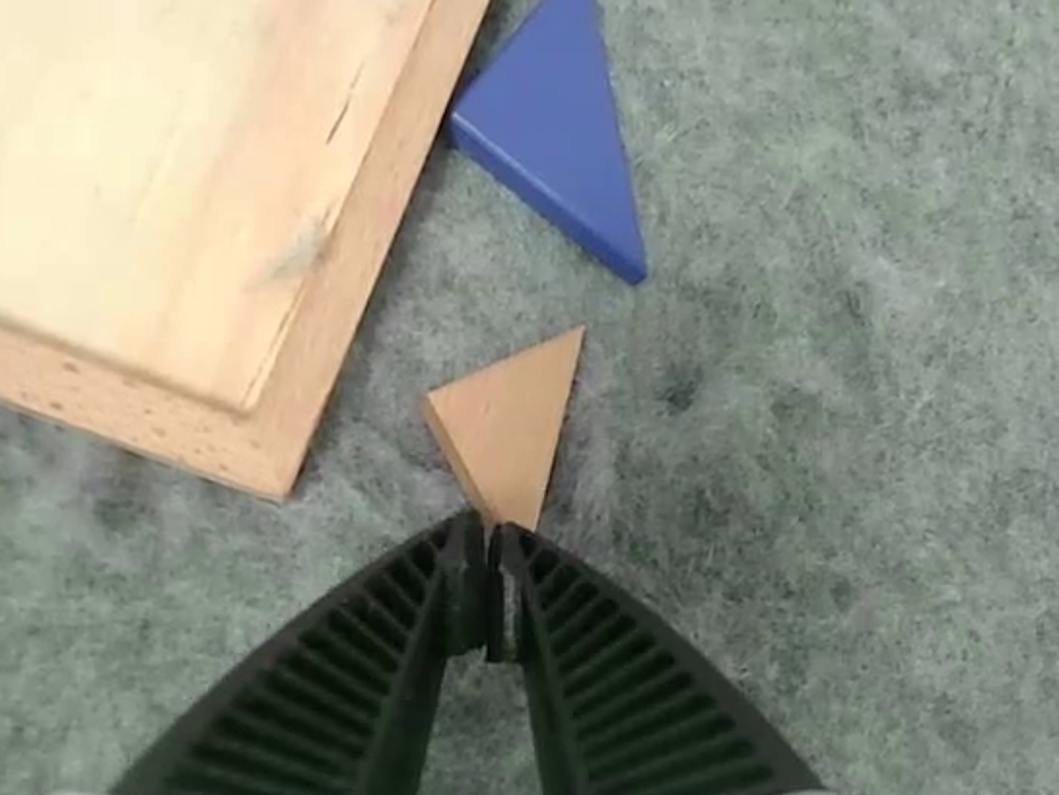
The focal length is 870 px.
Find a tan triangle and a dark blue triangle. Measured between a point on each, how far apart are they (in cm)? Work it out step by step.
Tan triangle: at (506, 426), depth: about 15.5 cm
Dark blue triangle: at (554, 123), depth: about 17.0 cm
Offset in the image plane: about 5.9 cm
Depth offset = 17.0 - 15.5 = 1.5 cm
Distance = sqrt(offset in the image plane^2 + depth offset^2) = sqrt(5.9^2 + 1.5^2) = 6.1 cm
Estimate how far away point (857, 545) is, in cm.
18.2
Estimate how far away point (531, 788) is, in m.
0.147
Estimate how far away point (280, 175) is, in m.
0.154
